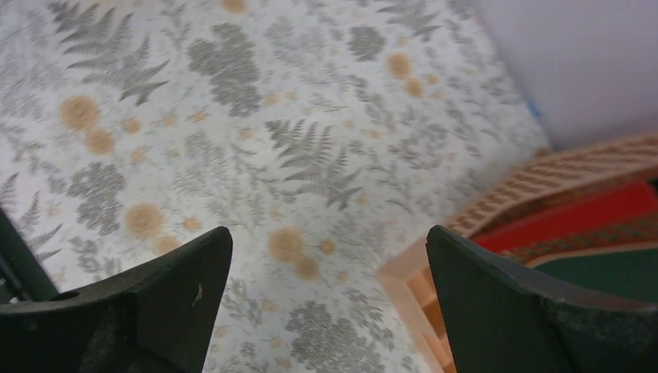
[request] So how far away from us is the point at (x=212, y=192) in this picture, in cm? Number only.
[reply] 42.8
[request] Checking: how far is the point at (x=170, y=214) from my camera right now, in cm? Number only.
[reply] 41.2
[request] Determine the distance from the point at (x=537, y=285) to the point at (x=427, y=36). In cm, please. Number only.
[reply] 54.0
